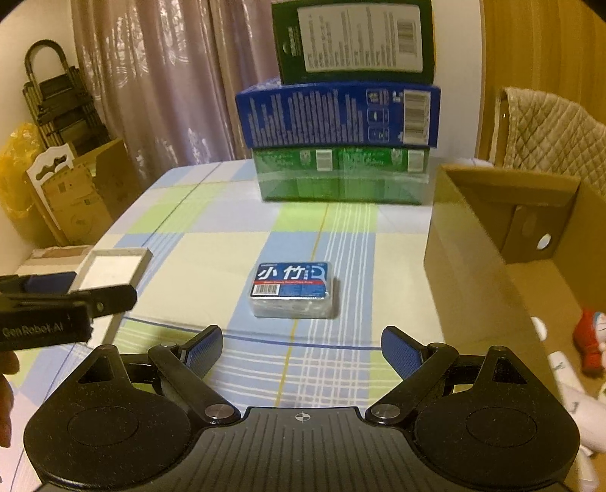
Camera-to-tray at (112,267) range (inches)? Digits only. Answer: 7.8
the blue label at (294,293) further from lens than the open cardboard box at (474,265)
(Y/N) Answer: Y.
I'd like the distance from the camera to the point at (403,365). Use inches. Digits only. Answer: 4.0
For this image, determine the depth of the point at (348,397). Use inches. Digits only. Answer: 8.5
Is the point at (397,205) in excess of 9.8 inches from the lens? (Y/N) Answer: Y.
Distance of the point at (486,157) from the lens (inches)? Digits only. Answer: 20.1
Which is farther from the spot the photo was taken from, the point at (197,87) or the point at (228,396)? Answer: point at (197,87)
